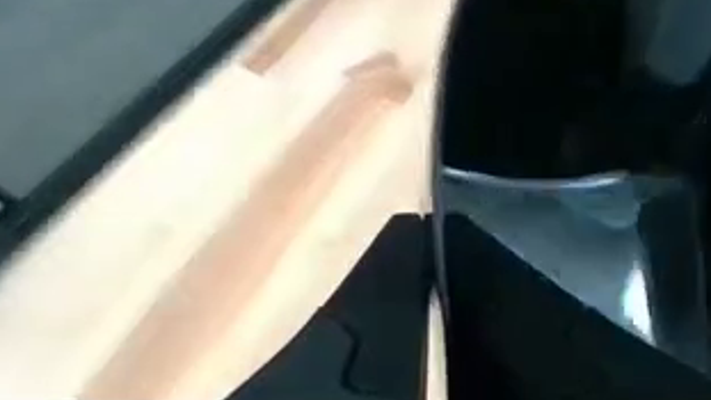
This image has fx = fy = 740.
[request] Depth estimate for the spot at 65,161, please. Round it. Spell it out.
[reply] Thirty-six centimetres.
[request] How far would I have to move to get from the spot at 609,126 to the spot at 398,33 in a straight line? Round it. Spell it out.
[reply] Twenty-eight centimetres.
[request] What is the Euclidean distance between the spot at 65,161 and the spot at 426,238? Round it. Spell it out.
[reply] Thirty centimetres.
